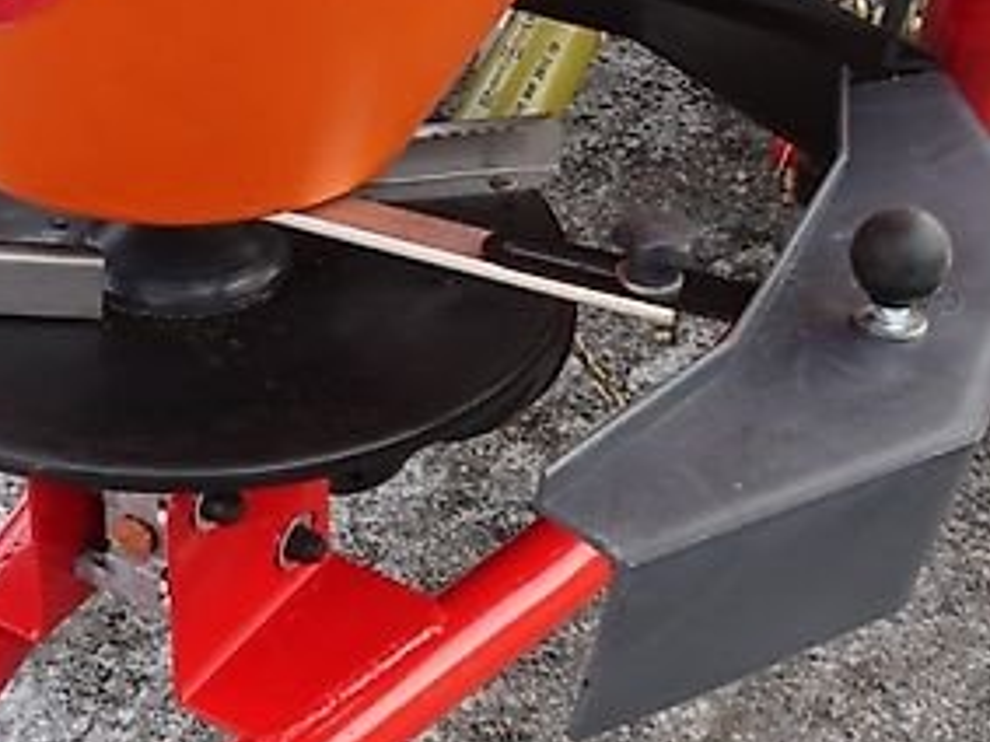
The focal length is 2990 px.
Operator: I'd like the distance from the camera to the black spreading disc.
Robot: Around 1.52 m
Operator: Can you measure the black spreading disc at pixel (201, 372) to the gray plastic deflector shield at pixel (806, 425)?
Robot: Around 0.33 m
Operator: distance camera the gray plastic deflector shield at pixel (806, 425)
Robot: Around 1.34 m
